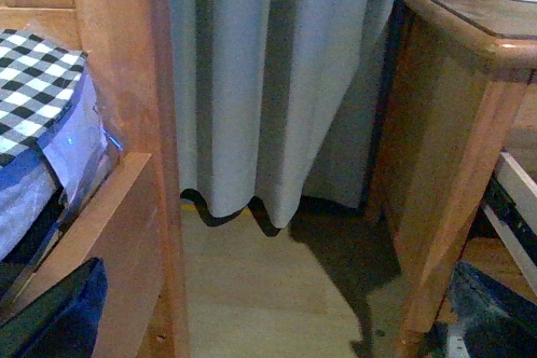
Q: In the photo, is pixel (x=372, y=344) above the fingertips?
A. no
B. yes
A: A
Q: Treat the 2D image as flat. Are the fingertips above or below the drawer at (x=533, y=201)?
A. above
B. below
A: B
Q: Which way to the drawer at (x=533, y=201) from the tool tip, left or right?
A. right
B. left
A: A
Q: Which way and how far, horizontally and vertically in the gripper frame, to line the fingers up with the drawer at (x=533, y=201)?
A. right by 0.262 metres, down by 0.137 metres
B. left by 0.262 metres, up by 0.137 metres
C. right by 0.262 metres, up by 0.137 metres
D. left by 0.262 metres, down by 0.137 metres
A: A
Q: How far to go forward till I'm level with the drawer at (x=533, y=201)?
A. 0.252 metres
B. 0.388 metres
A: A
